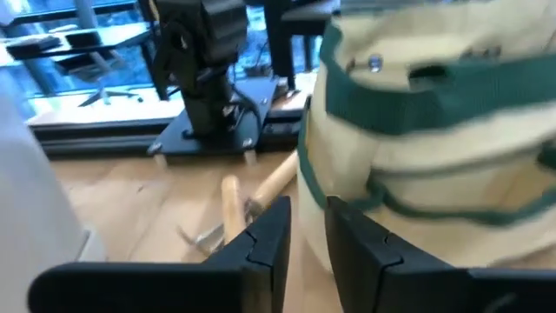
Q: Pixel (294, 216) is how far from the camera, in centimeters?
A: ~23.8 centimeters
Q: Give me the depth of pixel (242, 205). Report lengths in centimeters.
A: ~23.4 centimeters
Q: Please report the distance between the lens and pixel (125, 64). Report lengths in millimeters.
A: ~2834 millimeters
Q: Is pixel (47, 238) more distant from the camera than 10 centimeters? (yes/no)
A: Yes
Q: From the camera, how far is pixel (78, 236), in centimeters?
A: ~20.3 centimeters
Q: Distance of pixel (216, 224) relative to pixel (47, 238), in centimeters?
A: ~11.4 centimeters
